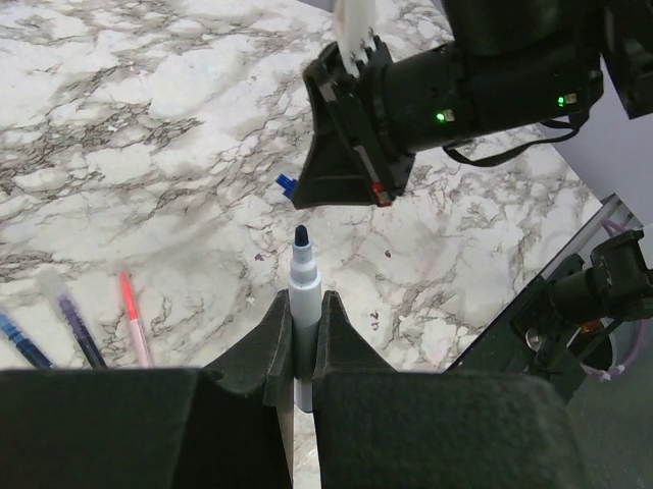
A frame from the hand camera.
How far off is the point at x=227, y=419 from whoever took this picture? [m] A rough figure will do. Depth: 0.05 m.
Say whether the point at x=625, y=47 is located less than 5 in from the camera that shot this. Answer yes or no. no
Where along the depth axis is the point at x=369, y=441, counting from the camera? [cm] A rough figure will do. Roughly 3 cm.
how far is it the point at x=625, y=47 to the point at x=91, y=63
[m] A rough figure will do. Roughly 0.47 m.
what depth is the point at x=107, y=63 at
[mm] The camera is 428 mm from the point at x=107, y=63.
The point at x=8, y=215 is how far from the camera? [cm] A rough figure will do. Maybe 33 cm.
